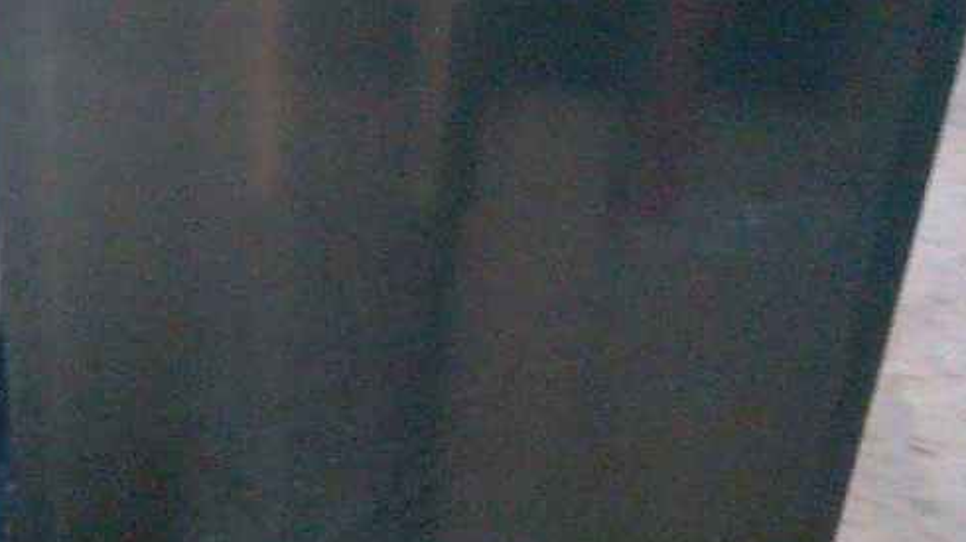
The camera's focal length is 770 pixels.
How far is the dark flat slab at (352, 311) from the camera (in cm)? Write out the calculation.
Physical size ≈ 6.7 cm
Edges: (4, 311), (892, 311)
Apparent size = 892 - 4 = 888 px
Depth = focal length × physical size / apparent size = 770 × 6.7 / 888 = 5.8 cm
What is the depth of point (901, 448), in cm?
18.3
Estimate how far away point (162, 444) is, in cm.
5.9
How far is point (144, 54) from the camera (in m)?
0.052
